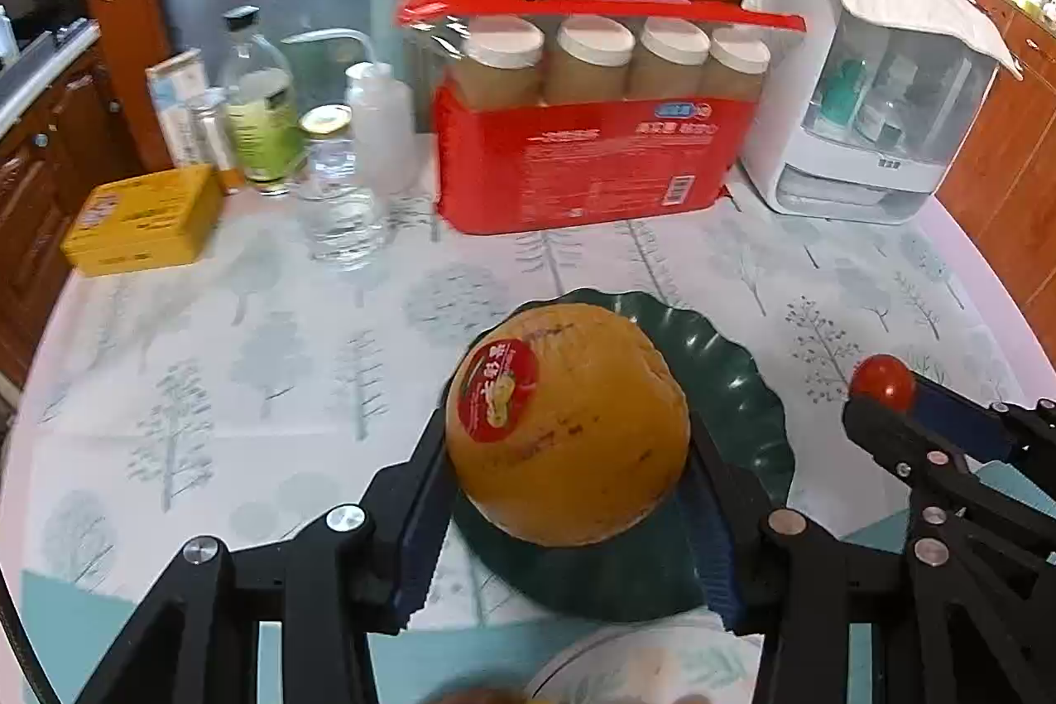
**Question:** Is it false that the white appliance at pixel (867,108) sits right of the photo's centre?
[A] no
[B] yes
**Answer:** [A] no

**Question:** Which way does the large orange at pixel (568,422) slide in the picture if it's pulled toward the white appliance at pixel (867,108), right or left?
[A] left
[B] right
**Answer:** [B] right

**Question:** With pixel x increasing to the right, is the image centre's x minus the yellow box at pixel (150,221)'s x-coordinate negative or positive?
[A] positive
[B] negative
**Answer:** [A] positive

